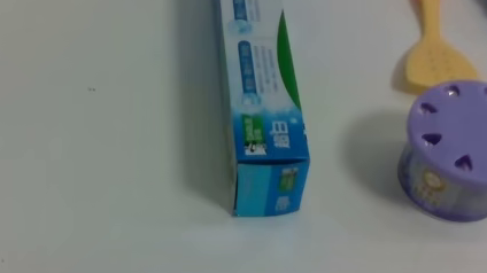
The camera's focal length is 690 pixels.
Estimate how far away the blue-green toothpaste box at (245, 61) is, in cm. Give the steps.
Physical span ≈ 4.4 cm
Edge pixels: (221, 64), (290, 58)
Span in pixels = √((290 − 221)² + (64 − 58)²) = 69 px
Depth = focal length × physical span ÷ span in pixels = 690 × 4.4 ÷ 69 = 44.0 cm
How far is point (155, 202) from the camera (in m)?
0.439
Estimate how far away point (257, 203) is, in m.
0.423
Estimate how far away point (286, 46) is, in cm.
44.8
